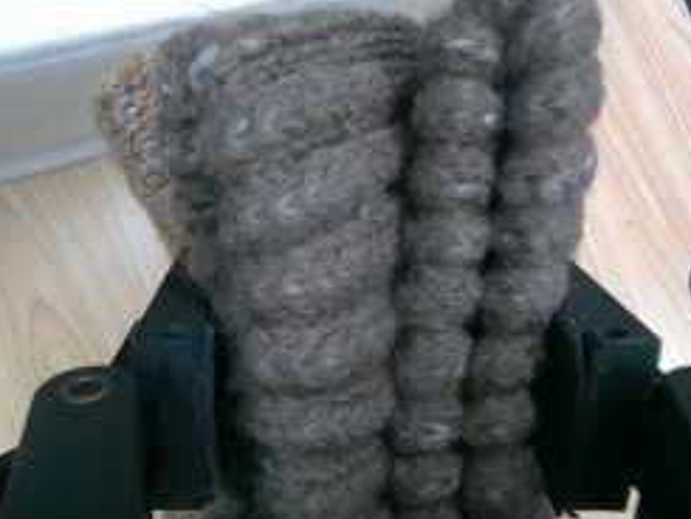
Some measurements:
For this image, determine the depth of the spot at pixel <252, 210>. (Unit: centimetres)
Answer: 7.1
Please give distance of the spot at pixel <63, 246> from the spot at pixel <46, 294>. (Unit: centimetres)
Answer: 2.2
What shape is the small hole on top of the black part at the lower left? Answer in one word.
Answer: Round
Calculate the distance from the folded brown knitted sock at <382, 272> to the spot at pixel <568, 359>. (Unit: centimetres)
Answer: 2.5
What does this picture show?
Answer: A thick, folded grey-brown knitted item sits between two black gripper jaws, with a light wood-look surface and something white behind it.
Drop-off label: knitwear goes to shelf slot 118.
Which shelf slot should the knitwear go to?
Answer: Shelf slot 118
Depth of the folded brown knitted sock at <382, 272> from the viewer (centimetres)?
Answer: 7.8
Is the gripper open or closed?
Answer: The gripper is open, with its jaws apart on either side of the knitted item.
